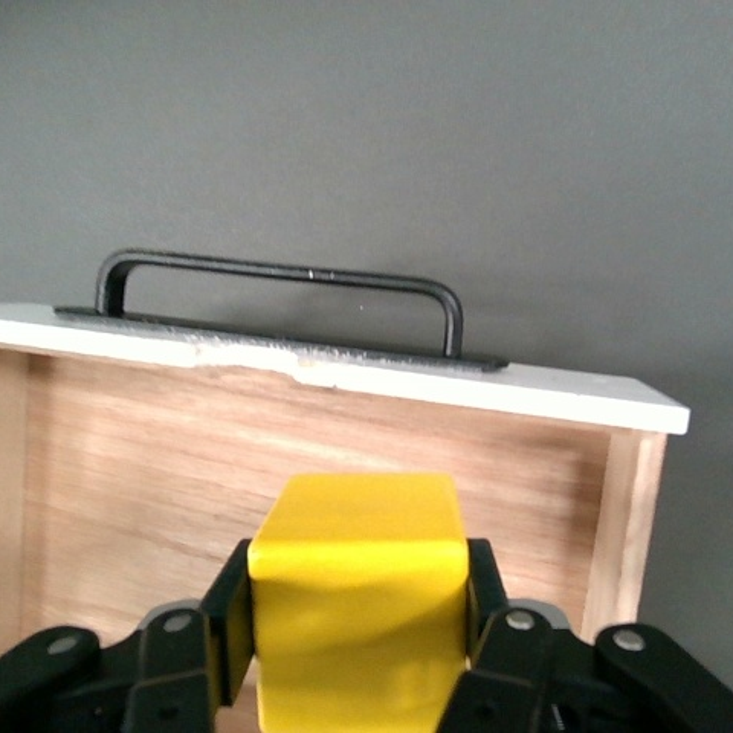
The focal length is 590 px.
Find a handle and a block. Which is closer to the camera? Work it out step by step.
Handle: pixel (113, 275), depth ≈ 25.6 cm
Block: pixel (358, 558), depth ≈ 13.2 cm
Comparison: 13.2 < 25.6
Closer: block
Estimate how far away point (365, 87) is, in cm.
36.2
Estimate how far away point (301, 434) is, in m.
0.284
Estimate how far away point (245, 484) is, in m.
0.290
